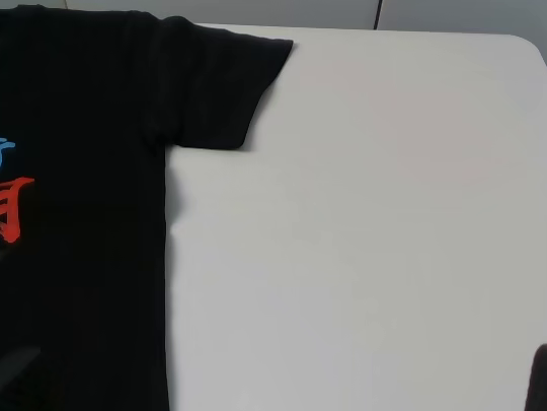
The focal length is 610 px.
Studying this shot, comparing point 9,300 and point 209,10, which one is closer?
point 9,300

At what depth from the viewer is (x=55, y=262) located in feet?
1.422

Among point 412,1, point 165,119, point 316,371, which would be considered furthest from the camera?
point 412,1

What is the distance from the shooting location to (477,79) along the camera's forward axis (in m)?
0.596

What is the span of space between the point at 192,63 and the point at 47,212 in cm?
20.8

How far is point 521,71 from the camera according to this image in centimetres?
60.8

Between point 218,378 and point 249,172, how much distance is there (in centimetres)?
17.9

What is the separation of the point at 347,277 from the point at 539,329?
0.133m

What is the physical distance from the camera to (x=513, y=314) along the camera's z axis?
0.428 m

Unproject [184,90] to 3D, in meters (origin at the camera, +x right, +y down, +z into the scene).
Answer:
(-0.081, -0.105, 0.559)

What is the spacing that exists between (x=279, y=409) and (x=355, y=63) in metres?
0.357

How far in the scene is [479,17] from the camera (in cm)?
73.1

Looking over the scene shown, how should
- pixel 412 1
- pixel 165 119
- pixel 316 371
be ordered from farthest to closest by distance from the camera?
pixel 412 1, pixel 165 119, pixel 316 371

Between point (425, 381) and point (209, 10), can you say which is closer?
point (425, 381)

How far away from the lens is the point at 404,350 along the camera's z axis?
1.332 feet

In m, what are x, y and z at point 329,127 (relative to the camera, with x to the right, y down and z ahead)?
(0.050, -0.069, 0.541)

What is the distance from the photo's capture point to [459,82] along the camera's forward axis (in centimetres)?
59.2

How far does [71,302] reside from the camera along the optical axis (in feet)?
1.356

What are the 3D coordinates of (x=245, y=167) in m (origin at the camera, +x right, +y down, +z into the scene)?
(-0.023, -0.031, 0.504)

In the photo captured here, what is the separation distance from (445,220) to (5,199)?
0.339 meters

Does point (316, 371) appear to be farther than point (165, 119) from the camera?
No

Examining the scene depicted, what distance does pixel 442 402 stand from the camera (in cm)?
38.5

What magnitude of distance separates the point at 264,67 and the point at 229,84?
0.140 ft
